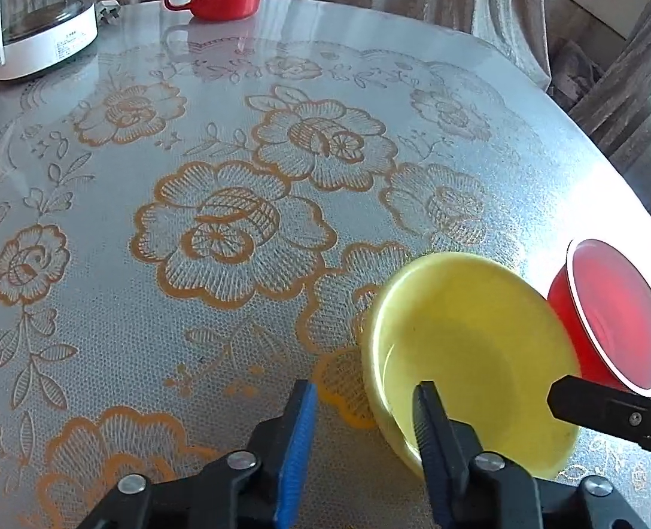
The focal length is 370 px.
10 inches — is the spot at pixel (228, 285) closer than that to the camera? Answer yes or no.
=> Yes.
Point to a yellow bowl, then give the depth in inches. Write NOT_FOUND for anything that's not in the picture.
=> (477, 361), 6.7 inches
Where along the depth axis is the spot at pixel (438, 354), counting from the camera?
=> 6.7 inches.
